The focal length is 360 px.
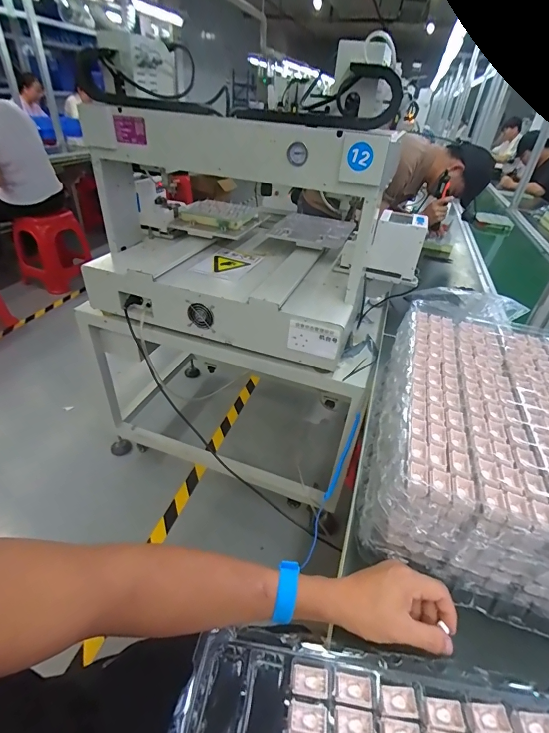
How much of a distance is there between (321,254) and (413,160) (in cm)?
60.3

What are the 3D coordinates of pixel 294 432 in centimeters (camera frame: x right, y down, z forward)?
(9.3, 30.1, 166.7)

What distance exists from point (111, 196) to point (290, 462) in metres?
1.173

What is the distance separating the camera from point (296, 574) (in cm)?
39.1

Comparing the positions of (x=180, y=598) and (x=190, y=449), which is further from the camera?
(x=190, y=449)

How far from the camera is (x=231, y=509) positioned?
133.4 cm

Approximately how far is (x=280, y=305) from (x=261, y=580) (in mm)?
596

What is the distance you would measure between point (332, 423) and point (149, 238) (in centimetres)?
106.5

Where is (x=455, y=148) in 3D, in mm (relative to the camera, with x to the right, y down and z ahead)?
(720, -864, 1441)

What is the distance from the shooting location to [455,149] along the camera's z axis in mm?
1442

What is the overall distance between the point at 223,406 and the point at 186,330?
900 millimetres

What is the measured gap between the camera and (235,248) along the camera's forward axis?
1.225 metres

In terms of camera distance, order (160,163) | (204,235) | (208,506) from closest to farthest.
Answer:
(160,163)
(204,235)
(208,506)

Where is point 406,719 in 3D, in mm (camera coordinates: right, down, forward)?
(124, 330, 340)

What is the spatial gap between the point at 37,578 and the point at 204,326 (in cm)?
77.1

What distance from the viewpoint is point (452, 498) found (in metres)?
0.388

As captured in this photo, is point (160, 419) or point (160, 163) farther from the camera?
point (160, 419)

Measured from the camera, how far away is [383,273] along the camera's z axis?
1.008 meters

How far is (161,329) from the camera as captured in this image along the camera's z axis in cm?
102.5

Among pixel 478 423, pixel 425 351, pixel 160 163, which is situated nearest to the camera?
pixel 478 423

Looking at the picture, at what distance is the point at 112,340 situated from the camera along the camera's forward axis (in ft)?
3.792

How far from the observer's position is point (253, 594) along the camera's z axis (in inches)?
14.54
